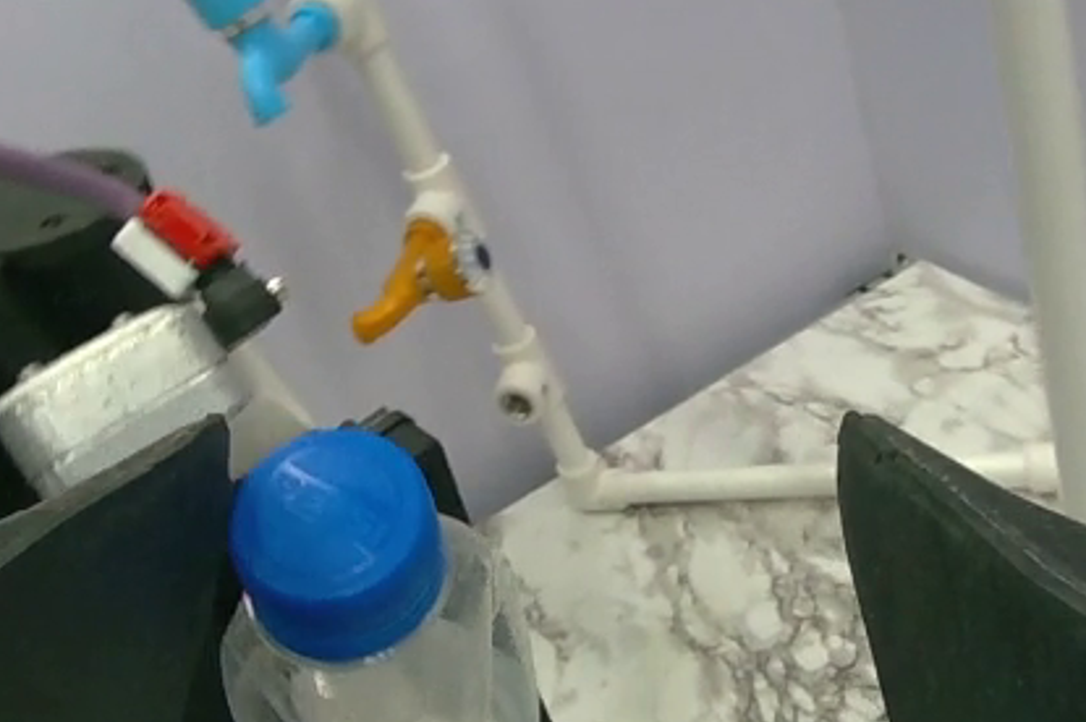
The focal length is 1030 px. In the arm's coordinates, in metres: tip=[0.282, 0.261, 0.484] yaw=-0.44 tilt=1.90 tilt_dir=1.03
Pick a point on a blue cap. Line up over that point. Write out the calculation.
Blue cap: pixel (338, 550)
Spot straight below the gripper: below the picture
Gap right in the picture ≈ -0.030 m
Gap up in the picture ≈ -0.010 m (measured parallel to the ground, though from here the point appears above the landing spot)
Picture right, in the arm's axes = (cos(yaw), sin(yaw)) = (cos(-0.44), sin(-0.44)) = (0.905, -0.426)
Picture up, in the arm's axes = (-sin(yaw), cos(yaw)) = (0.426, 0.905)
Move = gap right · picture right + gap up · picture up = -0.030 · (0.905, -0.426) + (-0.010) · (0.426, 0.905) = (-0.031, 0.004) m
Goal = tip + move = (0.282, 0.261) + (-0.031, 0.004) = (0.251, 0.265) m
Length of the move = √((-0.031)² + 0.004²) = 0.031 m
Already lined up (within 0.02 m)? 0.031 ≥ 0.02, so no
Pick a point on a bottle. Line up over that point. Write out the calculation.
Bottle: pixel (372, 655)
Spot straight below the gripper: below the picture
Gap right in the picture ≈ -0.035 m
Gap up in the picture ≈ -0.008 m (measured parallel to the ground, though from here the point appears above the landing spot)
Picture right, in the arm's axes = (cos(yaw), sin(yaw)) = (cos(-0.44), sin(-0.44)) = (0.905, -0.426)
Picture up, in the arm's axes = (-sin(yaw), cos(yaw)) = (0.426, 0.905)
Move = gap right · picture right + gap up · picture up = -0.035 · (0.905, -0.426) + (-0.008) · (0.426, 0.905) = (-0.035, 0.008) m
Goal = tip + move = (0.282, 0.261) + (-0.035, 0.008) = (0.247, 0.269) m
Length of the move = √((-0.035)² + 0.008²) = 0.036 m
Already lined up (within 0.02 m)? 0.036 ≥ 0.02, so no
